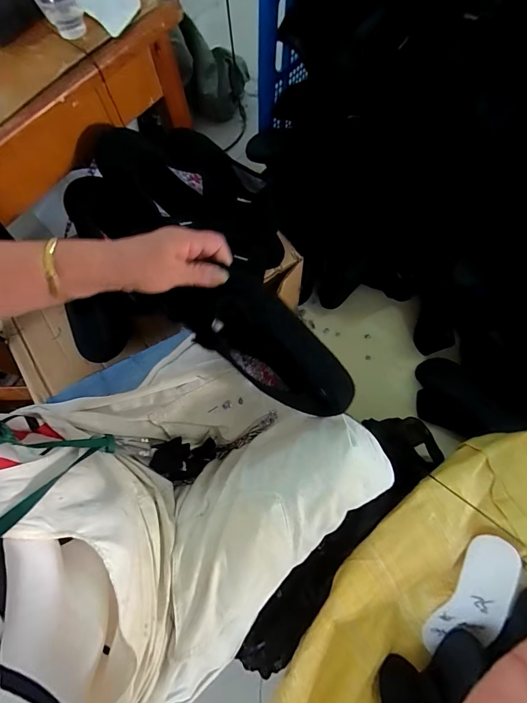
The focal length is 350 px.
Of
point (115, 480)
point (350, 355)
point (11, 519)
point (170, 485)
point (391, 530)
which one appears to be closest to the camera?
point (11, 519)

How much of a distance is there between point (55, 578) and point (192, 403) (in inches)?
9.69

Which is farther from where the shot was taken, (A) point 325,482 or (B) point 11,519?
(A) point 325,482

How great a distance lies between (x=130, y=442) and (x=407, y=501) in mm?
453

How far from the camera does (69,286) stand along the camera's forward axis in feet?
1.113

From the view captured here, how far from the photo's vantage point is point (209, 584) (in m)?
0.384

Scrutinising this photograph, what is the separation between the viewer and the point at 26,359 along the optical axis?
2.119ft

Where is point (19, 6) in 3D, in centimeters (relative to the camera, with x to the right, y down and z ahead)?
(-33.2, -47.0, 46.2)

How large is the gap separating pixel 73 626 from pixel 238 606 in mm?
223

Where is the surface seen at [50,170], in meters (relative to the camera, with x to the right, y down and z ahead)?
(-0.313, -0.267, 0.507)

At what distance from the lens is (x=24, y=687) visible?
0.187m

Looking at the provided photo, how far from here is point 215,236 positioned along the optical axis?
357 millimetres

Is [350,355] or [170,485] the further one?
[350,355]

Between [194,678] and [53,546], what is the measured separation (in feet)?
0.932

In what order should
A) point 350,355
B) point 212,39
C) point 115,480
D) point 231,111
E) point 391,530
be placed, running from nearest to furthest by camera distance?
point 115,480 < point 391,530 < point 350,355 < point 231,111 < point 212,39

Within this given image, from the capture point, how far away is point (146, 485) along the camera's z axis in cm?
42.6

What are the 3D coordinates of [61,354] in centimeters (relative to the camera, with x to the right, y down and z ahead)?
(-37.4, 0.5, 64.9)

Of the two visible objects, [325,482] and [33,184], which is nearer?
[325,482]

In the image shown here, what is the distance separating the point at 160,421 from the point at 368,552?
392 millimetres

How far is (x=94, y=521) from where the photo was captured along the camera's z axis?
0.954 feet

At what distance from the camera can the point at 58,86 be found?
44.3 centimetres

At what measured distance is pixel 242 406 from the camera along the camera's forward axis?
0.502 m

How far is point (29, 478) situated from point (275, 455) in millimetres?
257
